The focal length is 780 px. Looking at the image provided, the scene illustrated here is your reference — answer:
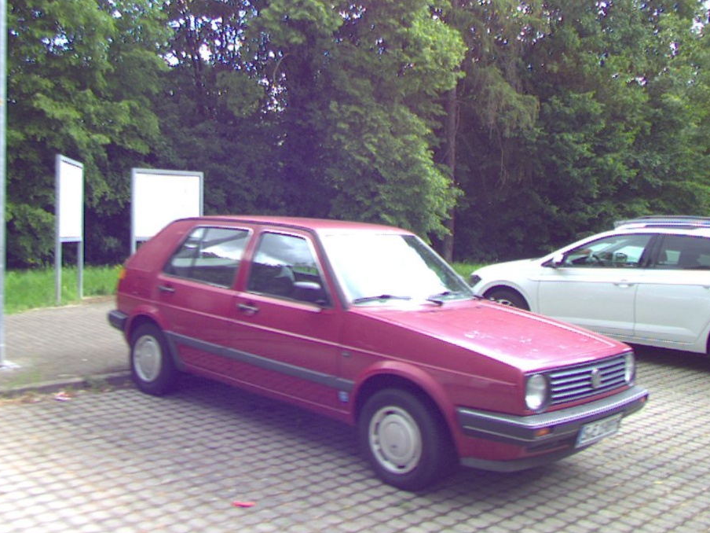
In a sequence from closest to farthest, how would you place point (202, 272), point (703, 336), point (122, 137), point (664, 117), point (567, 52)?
point (202, 272) < point (703, 336) < point (122, 137) < point (567, 52) < point (664, 117)

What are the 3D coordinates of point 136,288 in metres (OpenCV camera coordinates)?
(-1.80, 0.18, 6.23)

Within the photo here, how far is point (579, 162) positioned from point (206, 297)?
22.9 m

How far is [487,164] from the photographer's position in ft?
97.0

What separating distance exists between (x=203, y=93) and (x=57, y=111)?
940 centimetres

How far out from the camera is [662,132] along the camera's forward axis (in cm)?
2853

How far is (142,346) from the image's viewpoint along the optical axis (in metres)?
6.14

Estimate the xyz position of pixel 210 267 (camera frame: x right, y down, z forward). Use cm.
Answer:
(-118, 1, 626)

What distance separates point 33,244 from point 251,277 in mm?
16742

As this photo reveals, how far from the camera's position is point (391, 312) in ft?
15.2

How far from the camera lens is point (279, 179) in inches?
948

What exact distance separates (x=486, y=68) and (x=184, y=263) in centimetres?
1978

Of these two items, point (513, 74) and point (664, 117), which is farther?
point (664, 117)

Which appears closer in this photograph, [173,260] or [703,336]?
[173,260]

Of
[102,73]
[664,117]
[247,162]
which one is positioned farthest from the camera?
[664,117]

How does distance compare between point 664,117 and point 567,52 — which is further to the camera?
point 664,117

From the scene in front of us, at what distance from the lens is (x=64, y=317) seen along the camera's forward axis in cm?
862

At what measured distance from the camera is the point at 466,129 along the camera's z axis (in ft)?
98.6

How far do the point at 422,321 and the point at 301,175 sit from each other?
2097cm

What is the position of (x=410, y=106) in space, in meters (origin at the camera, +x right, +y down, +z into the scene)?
(1.51, -4.37, 22.31)

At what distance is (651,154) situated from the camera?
2806cm

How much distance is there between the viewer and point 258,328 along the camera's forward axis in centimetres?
517

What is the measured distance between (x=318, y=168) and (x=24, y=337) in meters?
20.1
